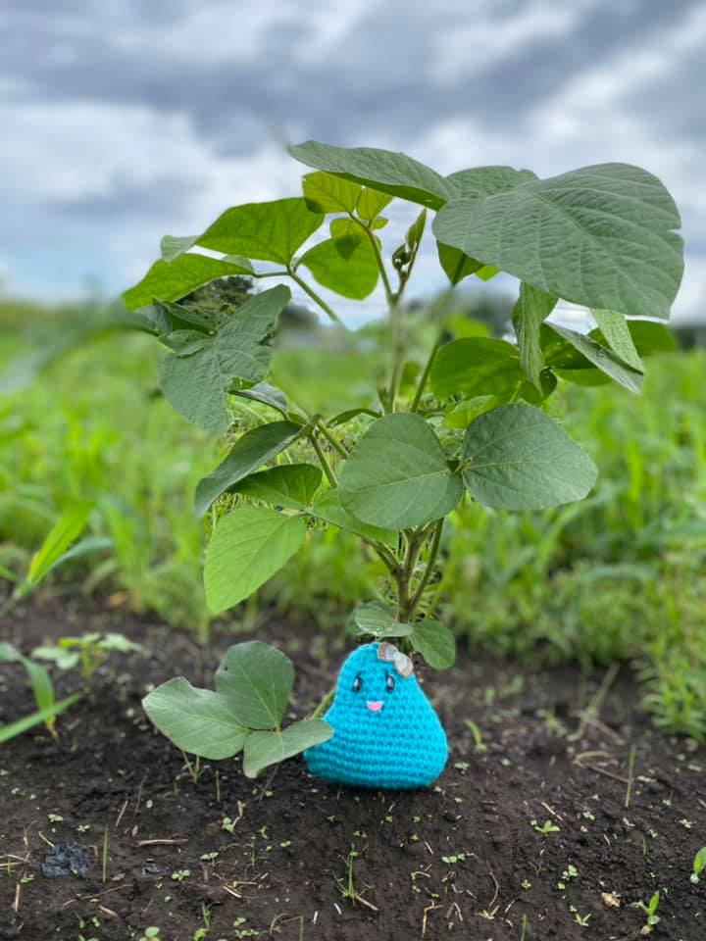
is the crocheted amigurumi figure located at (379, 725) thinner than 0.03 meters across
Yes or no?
No.
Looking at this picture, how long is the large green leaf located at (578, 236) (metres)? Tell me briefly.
My estimate is 0.110 meters.
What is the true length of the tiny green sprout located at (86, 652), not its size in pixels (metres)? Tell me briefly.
0.073 meters end to end.
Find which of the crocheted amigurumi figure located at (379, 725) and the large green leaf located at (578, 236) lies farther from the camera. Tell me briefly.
Looks like the crocheted amigurumi figure.
